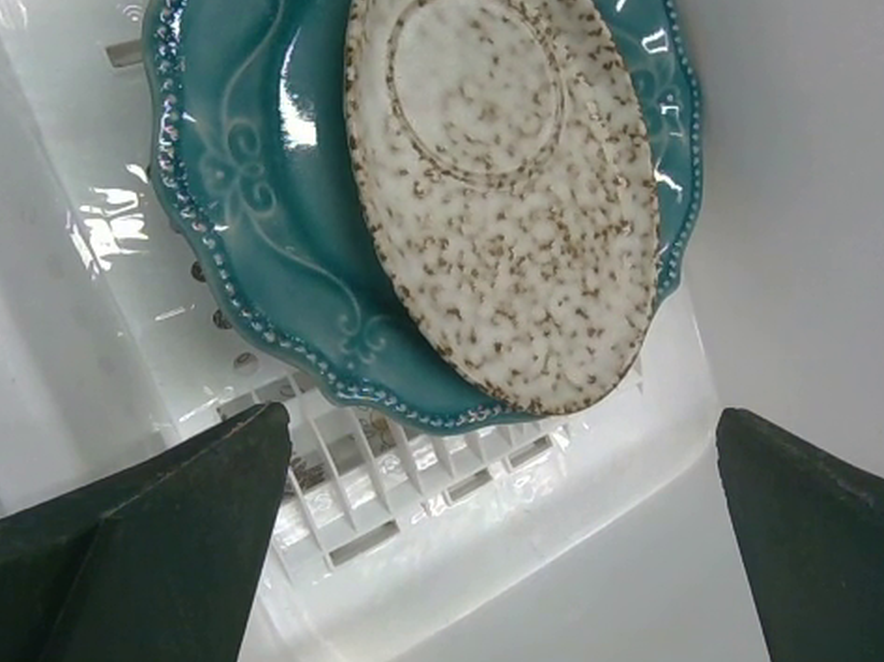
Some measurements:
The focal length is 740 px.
Input: How far does the cream plate at (499, 137) sit from the gripper fingertips? Round it.
Output: I'd put it at 12 cm.
Input: Is the teal plate at (247, 15) positioned to the left or right of the gripper in this frame?
Output: It's left for the teal plate at (247, 15).
Input: how far ahead of the gripper tips is the teal plate at (247, 15) along its axis
Round it.
Output: Something like 12 cm.
